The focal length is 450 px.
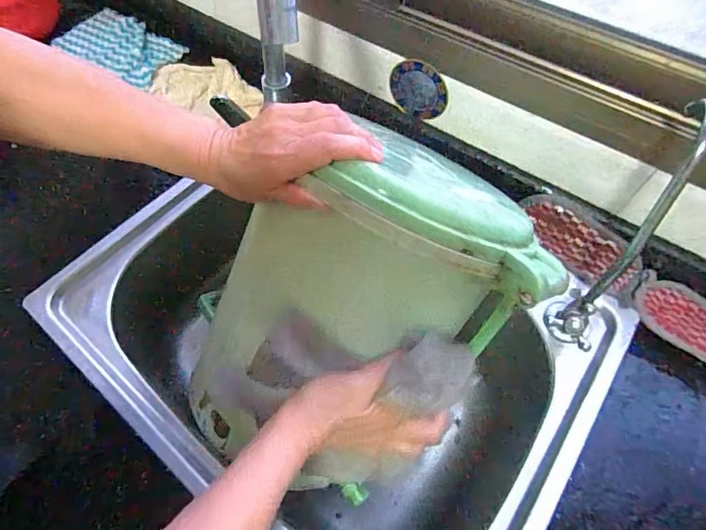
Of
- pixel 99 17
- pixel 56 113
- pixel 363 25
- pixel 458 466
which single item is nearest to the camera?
pixel 56 113

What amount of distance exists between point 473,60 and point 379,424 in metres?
0.371

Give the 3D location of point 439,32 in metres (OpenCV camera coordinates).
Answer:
(0.094, -0.255, 0.488)

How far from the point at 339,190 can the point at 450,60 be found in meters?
0.268

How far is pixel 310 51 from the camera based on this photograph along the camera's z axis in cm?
59.9

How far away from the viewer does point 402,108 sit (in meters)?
0.562

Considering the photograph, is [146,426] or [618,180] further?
[618,180]

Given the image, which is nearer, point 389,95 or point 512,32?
point 512,32

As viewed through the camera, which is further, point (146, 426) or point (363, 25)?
point (363, 25)

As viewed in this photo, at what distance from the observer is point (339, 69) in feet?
1.891

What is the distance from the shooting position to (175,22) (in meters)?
0.686

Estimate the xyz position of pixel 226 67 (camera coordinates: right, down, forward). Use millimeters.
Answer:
(-189, -294, 640)

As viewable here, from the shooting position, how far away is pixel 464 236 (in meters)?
0.319

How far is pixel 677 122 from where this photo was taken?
1.374 ft

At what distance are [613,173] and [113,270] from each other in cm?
53.0

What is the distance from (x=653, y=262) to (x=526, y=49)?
0.256 meters

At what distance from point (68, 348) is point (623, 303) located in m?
0.553

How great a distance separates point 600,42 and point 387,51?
214 millimetres

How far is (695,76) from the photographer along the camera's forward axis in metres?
0.406

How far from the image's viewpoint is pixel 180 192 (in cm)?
53.4

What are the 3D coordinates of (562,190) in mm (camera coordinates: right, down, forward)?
(226, -83, 508)

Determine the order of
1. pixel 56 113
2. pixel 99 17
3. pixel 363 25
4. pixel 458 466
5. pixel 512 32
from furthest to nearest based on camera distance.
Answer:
pixel 99 17
pixel 458 466
pixel 363 25
pixel 512 32
pixel 56 113

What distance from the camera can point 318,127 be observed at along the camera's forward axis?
1.028ft
